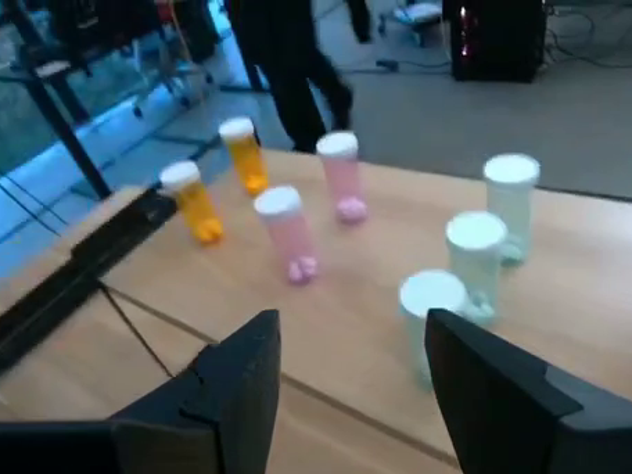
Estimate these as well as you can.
### I'd like to know the width of the pink bottle seen at column 276, row 203.
2.3 centimeters

### need distance the pink bottle seen at column 276, row 203 to the white cap seen at column 434, row 290
11.1 centimeters

### Is the white cap seen at column 434, row 290 farther from the camera than the pink bottle seen at column 276, row 203, or is it the other way around?
the pink bottle

